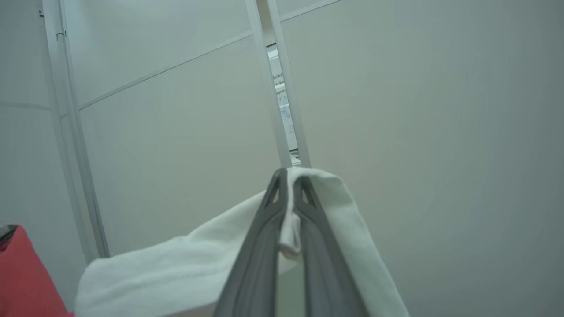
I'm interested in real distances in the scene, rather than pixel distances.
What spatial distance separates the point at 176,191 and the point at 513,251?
1123mm

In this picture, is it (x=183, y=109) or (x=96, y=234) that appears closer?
(x=183, y=109)

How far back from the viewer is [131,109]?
0.865m

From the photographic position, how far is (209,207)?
0.826m

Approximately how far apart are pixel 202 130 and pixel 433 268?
2.906ft

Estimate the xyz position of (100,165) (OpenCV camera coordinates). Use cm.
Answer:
(-79.6, 3.7, 92.7)

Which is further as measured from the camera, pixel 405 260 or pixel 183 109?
pixel 183 109

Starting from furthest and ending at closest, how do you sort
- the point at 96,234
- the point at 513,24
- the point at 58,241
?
the point at 96,234 > the point at 58,241 > the point at 513,24

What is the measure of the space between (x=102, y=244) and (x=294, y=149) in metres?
0.992

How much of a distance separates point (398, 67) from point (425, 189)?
379mm

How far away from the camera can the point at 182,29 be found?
31.01 inches

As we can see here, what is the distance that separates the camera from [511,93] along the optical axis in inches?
22.75

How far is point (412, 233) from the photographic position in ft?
2.141

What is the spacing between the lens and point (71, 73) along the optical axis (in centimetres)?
93.3

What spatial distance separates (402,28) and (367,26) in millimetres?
101

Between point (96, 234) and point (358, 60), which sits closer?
point (358, 60)

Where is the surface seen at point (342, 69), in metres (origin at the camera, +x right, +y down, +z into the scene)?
(0.193, -0.281, 0.692)

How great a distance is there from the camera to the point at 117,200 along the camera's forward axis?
922mm

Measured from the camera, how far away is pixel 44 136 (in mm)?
845

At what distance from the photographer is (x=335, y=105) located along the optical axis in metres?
0.700

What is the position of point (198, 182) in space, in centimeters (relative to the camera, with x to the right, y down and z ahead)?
(-31.7, 9.7, 82.7)

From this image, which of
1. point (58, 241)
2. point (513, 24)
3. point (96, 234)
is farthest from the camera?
point (96, 234)

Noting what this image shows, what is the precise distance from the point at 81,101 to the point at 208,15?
0.695 m
